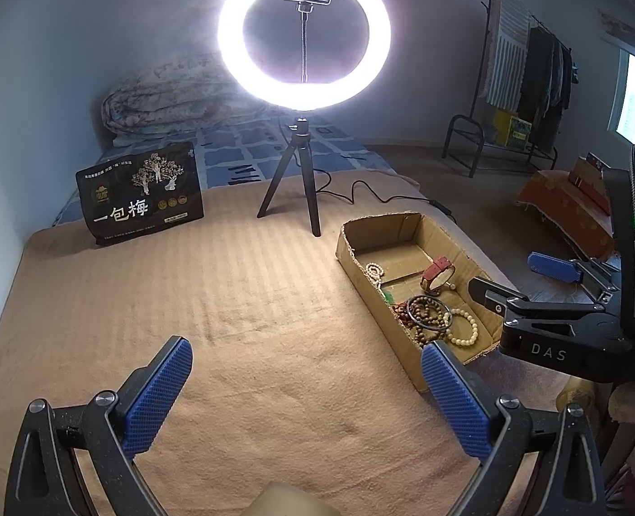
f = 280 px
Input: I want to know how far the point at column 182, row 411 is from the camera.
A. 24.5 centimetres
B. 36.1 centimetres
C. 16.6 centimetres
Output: A
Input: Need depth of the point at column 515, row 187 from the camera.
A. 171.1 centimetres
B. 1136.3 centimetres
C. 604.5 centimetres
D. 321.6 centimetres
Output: A
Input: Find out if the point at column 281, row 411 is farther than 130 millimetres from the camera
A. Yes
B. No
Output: A
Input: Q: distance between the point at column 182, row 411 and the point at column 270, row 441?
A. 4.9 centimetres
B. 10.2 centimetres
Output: B
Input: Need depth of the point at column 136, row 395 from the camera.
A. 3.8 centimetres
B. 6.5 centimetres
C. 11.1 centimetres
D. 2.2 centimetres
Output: B
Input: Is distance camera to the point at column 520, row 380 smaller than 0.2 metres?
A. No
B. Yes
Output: A
